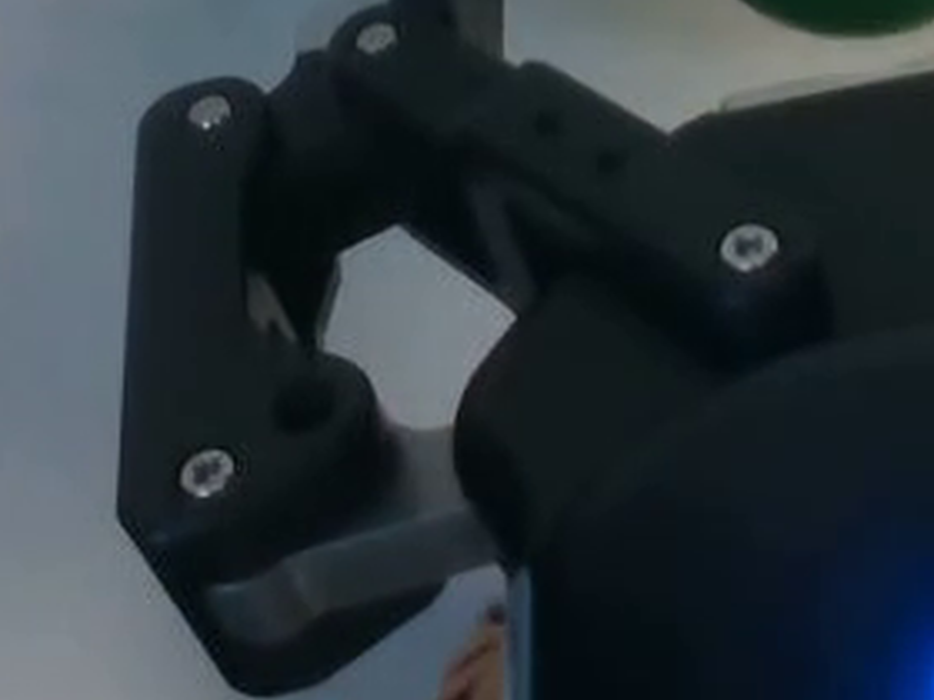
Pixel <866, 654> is 16 centimetres above the table.
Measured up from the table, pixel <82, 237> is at 0 centimetres.
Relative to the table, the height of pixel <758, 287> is 13 centimetres.
